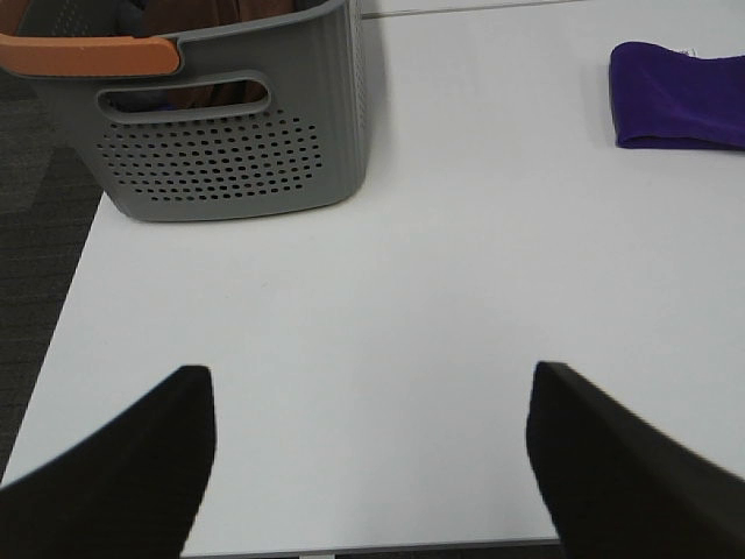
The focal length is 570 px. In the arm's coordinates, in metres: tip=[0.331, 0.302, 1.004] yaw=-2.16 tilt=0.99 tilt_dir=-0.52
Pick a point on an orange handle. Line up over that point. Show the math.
Orange handle: pixel (87, 52)
Where the gripper would land: below the picture
Error right in the picture ≈ -0.180 m
Error up in the picture ≈ 0.264 m
Picture right, in the arm's axes = (cos(yaw), sin(yaw)) = (cos(-2.16), sin(-2.16)) = (-0.556, -0.831)
Picture up, in the arm's axes = (-sin(yaw), cos(yaw)) = (0.831, -0.556)
Move = error right × picture right + error up × picture up = -0.180 × (-0.556, -0.831) + 0.264 × (0.831, -0.556) = (0.319, 0.003) m
Goal = tip + move = (0.331, 0.302) + (0.319, 0.003) = (0.650, 0.305) m
Distance to move = √(0.319² + 0.003²) = 0.319 m
Lined up to begin with (within 0.02 m)? 0.319 ≥ 0.02, so no
